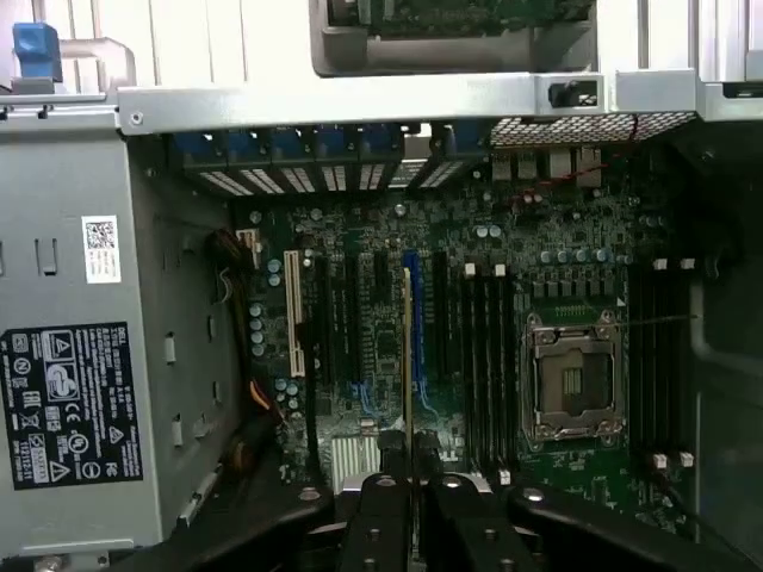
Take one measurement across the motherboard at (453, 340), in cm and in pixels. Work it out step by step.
True size ≈ 31.1 cm
Opposite edges: (250, 341), (677, 339)
Size in pixels = √((677 − 250)² + (341 − 339)²) = 427 px
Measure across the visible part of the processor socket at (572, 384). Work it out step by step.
True size ≈ 8.3 cm
Opposite edges: (570, 326), (574, 438)
Size in pixels = √((574 − 570)² + (438 − 326)²) = 112 px
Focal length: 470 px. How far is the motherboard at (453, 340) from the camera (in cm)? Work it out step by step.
Distance = focal length × true size / size in pixels = 470 × 31.1 / 427 = 34.2 cm
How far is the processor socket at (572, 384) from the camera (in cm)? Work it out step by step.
Distance = focal length × true size / size in pixels = 470 × 8.3 / 112 = 34.8 cm
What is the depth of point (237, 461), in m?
0.27
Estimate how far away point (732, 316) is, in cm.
31.3
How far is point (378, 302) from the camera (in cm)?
33.4
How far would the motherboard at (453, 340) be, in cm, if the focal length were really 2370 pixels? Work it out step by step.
Distance = focal length × true size / size in pixels = 2370 × 31.1 / 427 = 172.6 cm
